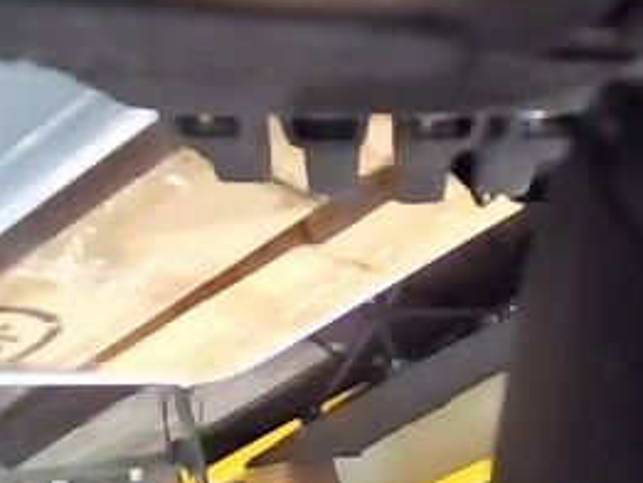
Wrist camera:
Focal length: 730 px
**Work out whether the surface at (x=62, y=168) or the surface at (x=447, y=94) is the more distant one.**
surface at (x=62, y=168)

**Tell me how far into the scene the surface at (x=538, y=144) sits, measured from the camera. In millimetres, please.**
113

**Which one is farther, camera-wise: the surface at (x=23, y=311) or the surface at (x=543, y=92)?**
surface at (x=23, y=311)

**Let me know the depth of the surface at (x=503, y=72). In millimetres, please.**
69

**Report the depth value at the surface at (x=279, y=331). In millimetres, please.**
611

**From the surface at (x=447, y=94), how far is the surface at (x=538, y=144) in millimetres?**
39

